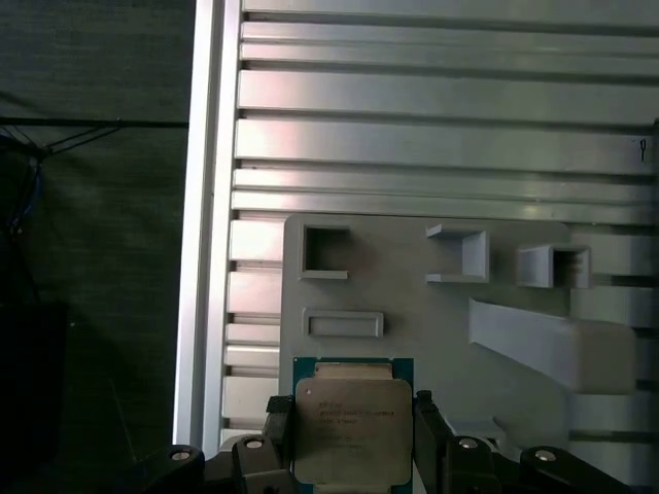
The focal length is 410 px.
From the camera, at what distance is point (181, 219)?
1181 millimetres

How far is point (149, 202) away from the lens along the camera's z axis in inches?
46.52

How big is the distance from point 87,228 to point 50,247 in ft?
0.38

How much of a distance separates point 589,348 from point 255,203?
0.774 feet

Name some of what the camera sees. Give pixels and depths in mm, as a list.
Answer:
- cpu (352, 422): 148 mm
- grey fixture (412, 298): 306 mm

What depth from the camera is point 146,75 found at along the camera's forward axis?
47.28 inches

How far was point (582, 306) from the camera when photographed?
12.28 inches

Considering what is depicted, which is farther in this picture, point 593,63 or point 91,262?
point 91,262

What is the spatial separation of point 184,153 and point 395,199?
1.02 metres

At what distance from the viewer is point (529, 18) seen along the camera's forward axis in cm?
32.3

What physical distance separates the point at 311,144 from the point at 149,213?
1.00 metres

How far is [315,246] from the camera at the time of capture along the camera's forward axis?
0.31 m

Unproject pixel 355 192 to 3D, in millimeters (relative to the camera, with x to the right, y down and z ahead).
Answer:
(22, -45, 318)

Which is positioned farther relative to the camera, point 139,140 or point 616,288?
point 139,140

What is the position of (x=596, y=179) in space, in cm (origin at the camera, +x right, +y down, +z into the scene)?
(21.2, -5.6, 31.8)

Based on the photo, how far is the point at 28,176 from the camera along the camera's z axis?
109.8cm

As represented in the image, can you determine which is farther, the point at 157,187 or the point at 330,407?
the point at 157,187

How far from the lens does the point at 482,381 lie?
30.4 cm
